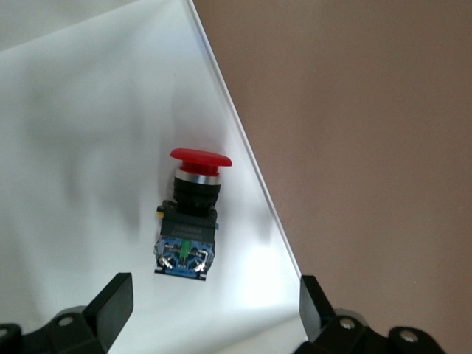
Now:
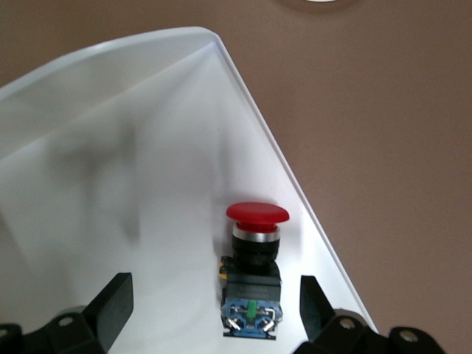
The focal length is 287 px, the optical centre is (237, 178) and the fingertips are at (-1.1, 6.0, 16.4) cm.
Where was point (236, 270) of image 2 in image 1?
[174, 210]
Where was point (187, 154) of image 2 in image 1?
[139, 94]
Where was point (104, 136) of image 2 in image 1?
[57, 62]
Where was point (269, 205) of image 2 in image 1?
[216, 153]
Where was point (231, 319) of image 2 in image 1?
[165, 258]
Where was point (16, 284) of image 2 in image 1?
out of view
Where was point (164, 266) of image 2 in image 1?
[106, 203]
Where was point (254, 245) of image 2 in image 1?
[195, 186]
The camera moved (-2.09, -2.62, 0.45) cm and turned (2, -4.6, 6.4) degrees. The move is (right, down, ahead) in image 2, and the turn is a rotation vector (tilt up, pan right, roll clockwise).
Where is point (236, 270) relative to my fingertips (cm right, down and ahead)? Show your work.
Match in image 1: (174, 210)
Lens distortion: small
Corrected for the turn = (174, 210) rotated by (-2, 4.6, -6.4) degrees = (202, 225)
Parallax in y = 225 - 270 = -45 px
Pixels from centre = 225 - 178 = 47 px
Depth = (focal length * move down - pixels from centre * move ahead) / parallax = (287 * (-2.62) - 47 * 0.45) / (-45) = (-751.94 - 21.15) / (-45) = -773.09 / (-45) = 17.2 cm
Right of the camera = (x - centre x) * depth / focal length = (236 - 237) * 17.2 / 287 = -0.1 cm
Down from the camera = (y - centre y) * depth / focal length = (270 - 178) * 17.2 / 287 = 5.5 cm
Offset = (right, down, depth) - fingertips = (-0.1, 5.5, 17.2) - (-1.1, 6.0, 16.4) = (1.0, -0.5, 0.8) cm
If I closed now, would that point be between the fingertips? maybe
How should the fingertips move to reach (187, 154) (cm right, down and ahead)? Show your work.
Match in image 1: (139, 94)
Lens distortion: small
Corrected for the turn = (139, 94) rotated by (-2, 4.6, -6.4) degrees = (157, 116)
Parallax in y = 116 - 154 = -38 px
Pixels from centre = 116 - 178 = -62 px
Depth = (focal length * move down - pixels from centre * move ahead) / parallax = (287 * (-2.62) - (-62) * 0.45) / (-38) = (-751.94 - (-27.9)) / (-38) = -724.04 / (-38) = 19.1 cm
Right of the camera = (x - centre x) * depth / focal length = (187 - 237) * 19.1 / 287 = -3.3 cm
Down from the camera = (y - centre y) * depth / focal length = (154 - 178) * 19.1 / 287 = -1.6 cm
Offset = (right, down, depth) - fingertips = (-3.3, -1.6, 19.1) - (-1.1, 6.0, 16.4) = (-2.2, -7.6, 2.7) cm
If I closed now, would that point be between the fingertips? no
